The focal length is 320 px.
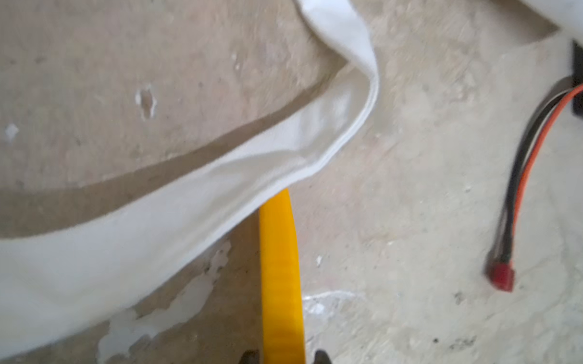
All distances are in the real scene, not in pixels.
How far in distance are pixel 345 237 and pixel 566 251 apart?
0.525 ft

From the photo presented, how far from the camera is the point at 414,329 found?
14.9 cm

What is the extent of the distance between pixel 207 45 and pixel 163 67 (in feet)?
0.058

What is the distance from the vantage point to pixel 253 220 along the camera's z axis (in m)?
0.121

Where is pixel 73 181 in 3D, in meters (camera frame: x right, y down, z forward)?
(-0.067, 0.000, 0.099)

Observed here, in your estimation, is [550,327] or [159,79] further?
[550,327]

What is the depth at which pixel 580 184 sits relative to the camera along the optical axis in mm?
210

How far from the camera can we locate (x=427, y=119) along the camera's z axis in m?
0.159

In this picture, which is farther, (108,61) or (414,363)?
(414,363)

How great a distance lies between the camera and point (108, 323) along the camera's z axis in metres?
0.100

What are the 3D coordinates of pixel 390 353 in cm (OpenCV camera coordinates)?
(4.4, 7.1, 14.3)

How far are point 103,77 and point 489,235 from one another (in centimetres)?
18.8

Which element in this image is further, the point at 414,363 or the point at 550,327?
the point at 550,327

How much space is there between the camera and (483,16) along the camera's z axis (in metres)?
0.180

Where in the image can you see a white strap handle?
(127,224)

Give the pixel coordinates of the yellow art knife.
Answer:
(280, 284)

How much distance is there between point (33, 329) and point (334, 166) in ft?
0.366

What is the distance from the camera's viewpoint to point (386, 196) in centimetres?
14.7

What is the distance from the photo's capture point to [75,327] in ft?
0.311
